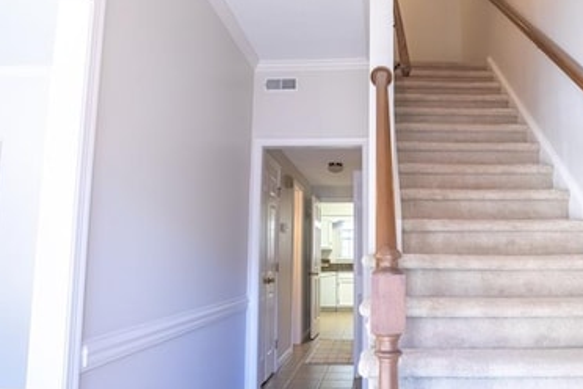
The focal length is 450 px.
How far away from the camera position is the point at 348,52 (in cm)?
381

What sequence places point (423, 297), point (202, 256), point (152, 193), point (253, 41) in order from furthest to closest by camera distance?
point (253, 41), point (202, 256), point (152, 193), point (423, 297)

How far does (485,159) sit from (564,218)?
0.72 meters

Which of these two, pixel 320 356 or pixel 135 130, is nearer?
pixel 135 130

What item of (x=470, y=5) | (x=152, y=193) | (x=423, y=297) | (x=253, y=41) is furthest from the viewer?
(x=470, y=5)

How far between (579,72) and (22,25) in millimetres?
3776

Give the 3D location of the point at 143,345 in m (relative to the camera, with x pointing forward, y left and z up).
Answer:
(2.25, 0.67, -0.71)

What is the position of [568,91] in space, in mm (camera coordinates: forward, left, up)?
(2375, -1598, 596)

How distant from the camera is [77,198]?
180 cm

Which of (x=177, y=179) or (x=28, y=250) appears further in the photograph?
(x=28, y=250)

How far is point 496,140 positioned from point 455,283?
59.7 inches

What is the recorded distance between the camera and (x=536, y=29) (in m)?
2.90

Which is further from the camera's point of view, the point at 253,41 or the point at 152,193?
the point at 253,41

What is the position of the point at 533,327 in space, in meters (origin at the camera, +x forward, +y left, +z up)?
(1.75, -1.02, -0.56)

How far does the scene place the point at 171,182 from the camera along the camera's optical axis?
8.46 feet

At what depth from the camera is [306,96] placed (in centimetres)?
404

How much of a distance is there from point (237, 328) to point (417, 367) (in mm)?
2357

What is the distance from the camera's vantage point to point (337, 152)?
5367 mm

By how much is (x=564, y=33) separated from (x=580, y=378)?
1.98 meters

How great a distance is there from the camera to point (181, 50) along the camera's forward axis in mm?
2705

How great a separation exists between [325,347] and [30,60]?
4.71 m

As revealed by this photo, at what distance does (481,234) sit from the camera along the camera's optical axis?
2254 millimetres

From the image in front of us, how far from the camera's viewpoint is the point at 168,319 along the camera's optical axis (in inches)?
98.0
